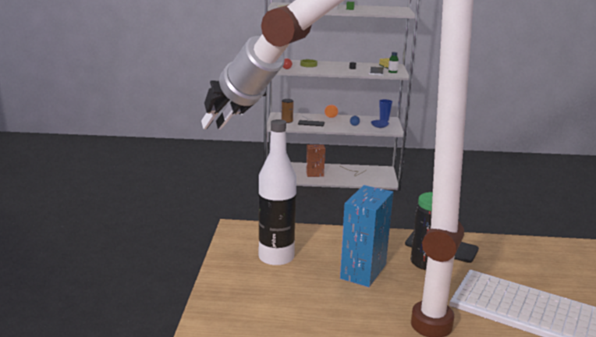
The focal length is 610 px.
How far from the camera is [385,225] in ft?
3.97

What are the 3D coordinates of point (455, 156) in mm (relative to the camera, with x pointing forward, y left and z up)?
(942, -246, 19)

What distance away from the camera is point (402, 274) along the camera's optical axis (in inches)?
49.00

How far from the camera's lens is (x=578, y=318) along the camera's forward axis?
1097 millimetres

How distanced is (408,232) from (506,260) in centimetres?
22.4

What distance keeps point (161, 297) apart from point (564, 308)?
1612 mm

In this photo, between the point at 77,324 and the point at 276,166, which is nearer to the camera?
the point at 276,166

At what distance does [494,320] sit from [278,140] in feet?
1.71

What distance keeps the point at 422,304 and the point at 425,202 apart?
22.5 centimetres

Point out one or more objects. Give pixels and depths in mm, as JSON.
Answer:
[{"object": "keyboard", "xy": [547, 315], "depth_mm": 1100}, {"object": "box", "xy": [366, 235], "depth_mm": 1158}, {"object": "bottle", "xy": [277, 201], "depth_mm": 1207}]

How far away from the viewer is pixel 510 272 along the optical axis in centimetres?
126.1

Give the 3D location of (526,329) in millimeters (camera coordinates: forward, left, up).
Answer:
(1078, -408, -287)

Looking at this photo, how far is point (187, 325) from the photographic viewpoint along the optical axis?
3.521 ft

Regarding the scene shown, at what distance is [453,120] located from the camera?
921 millimetres

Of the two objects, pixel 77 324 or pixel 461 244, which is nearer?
pixel 461 244

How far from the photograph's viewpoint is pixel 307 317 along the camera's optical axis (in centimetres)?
110.2

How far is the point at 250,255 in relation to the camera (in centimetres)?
129.7

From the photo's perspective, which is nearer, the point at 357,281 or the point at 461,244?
the point at 357,281
